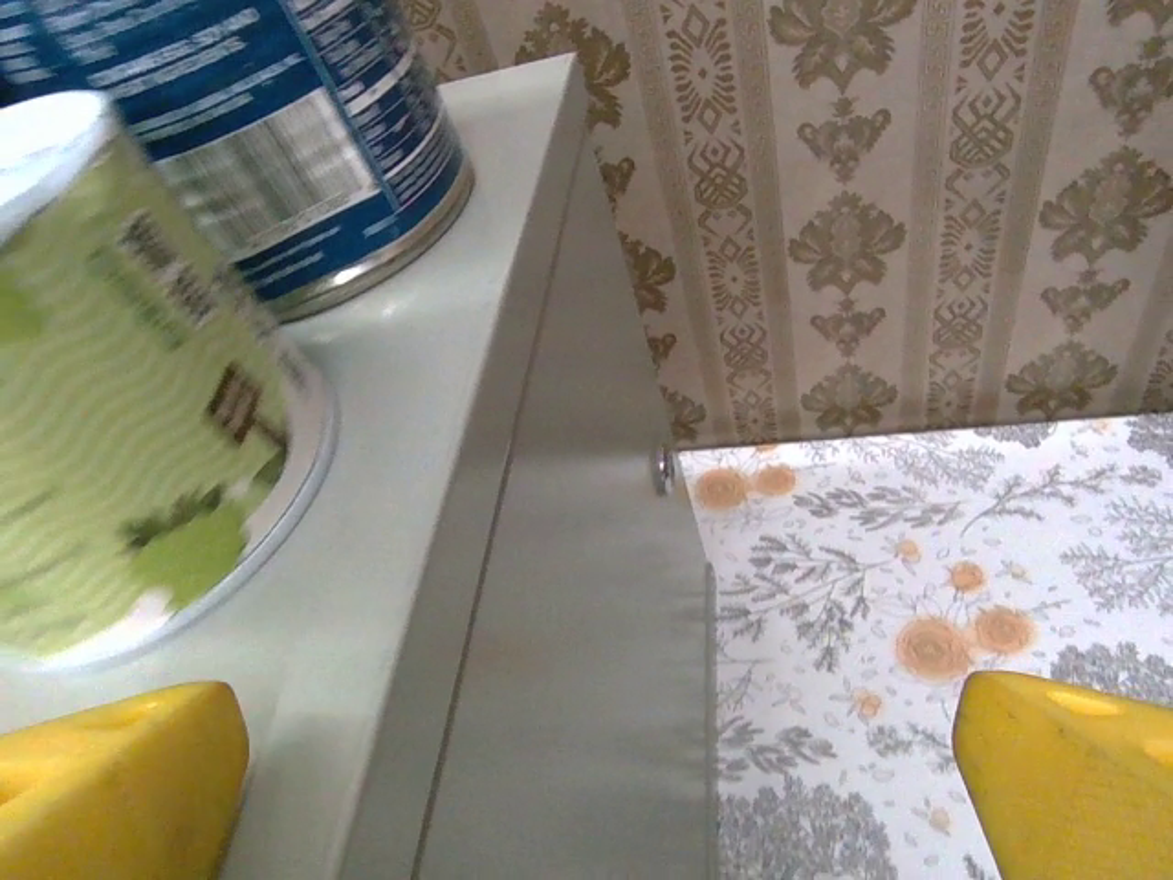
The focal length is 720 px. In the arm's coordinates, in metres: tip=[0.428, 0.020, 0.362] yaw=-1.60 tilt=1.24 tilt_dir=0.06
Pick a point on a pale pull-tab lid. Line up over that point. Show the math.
Pale pull-tab lid: at (50, 136)
Where the gripper would land: below the picture
Gap right in the picture ≈ -0.063 m
Gap up in the picture ≈ 0.063 m
Picture right, in the arm's axes = (cos(yaw), sin(yaw)) = (cos(-1.60), sin(-1.60)) = (-0.029, -1.000)
Picture up, in the arm's axes = (-sin(yaw), cos(yaw)) = (1.000, -0.029)
Move = gap right × picture right + gap up × picture up = -0.063 × (-0.029, -1.000) + 0.063 × (1.000, -0.029) = (0.065, 0.061) m
New position = tip + move = (0.428, 0.020) + (0.065, 0.061) = (0.493, 0.081) m
Length of the move = √(0.065² + 0.061²) = 0.089 m
Already lined up (within 0.02 m)? 0.089 ≥ 0.02, so no
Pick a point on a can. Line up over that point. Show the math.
Can: at (290, 118)
Where the gripper would land: below the picture
Gap right in the picture ≈ -0.049 m
Gap up in the picture ≈ 0.108 m
Picture right, in the arm's axes = (cos(yaw), sin(yaw)) = (cos(-1.60), sin(-1.60)) = (-0.029, -1.000)
Picture up, in the arm's axes = (-sin(yaw), cos(yaw)) = (1.000, -0.029)
Move = gap right × picture right + gap up × picture up = -0.049 × (-0.029, -1.000) + 0.108 × (1.000, -0.029) = (0.109, 0.046) m
New position = tip + move = (0.428, 0.020) + (0.109, 0.046) = (0.537, 0.066) m
Length of the move = √(0.109² + 0.046²) = 0.118 m
Already lined up (within 0.02 m)? 0.118 ≥ 0.02, so no
